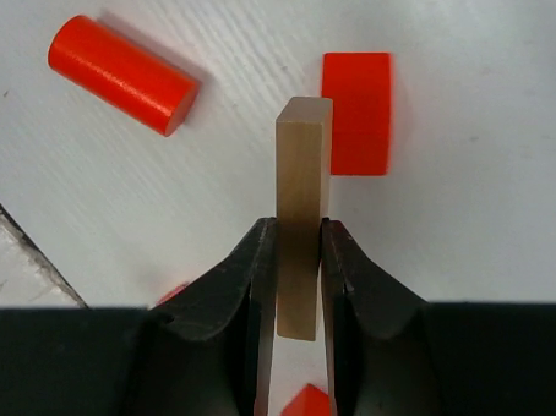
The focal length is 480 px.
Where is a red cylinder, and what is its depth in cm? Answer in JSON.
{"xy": [121, 72], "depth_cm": 16.9}
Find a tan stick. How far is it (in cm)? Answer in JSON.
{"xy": [304, 124], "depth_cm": 12.9}
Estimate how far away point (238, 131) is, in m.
0.193
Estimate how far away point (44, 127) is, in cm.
20.5
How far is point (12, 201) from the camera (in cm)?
22.0
